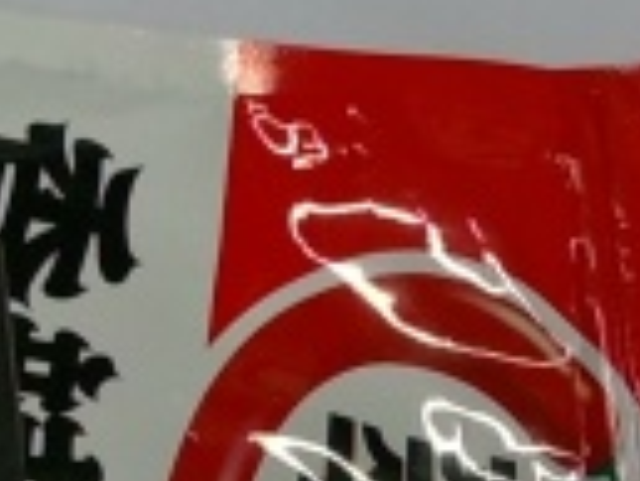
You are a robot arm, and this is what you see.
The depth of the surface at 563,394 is 13.8cm.
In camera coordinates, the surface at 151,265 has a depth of 14.1cm.
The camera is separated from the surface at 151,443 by 13.0cm.
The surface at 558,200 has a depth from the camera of 15.3cm.
